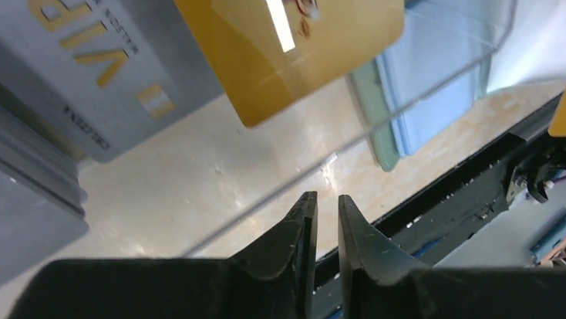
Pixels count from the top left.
What's the camera's distance to the orange credit card at <289, 28>?
8.8cm

The orange credit card at <289, 28>, left or right of the fingertips, and how much?
Left by 1.0cm

